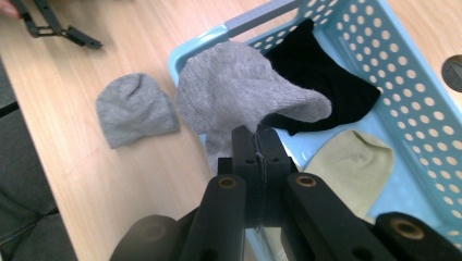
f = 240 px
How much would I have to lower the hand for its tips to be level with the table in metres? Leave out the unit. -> 0.171
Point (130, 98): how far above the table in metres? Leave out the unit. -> 0.020
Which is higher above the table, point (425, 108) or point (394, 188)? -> point (425, 108)
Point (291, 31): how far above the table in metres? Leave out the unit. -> 0.032
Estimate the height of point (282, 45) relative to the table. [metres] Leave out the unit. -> 0.018
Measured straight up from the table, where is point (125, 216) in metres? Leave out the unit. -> 0.000
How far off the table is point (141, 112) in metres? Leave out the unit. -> 0.037
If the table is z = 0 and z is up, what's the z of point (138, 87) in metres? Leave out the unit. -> 0.021
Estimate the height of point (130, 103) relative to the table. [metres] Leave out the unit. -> 0.021
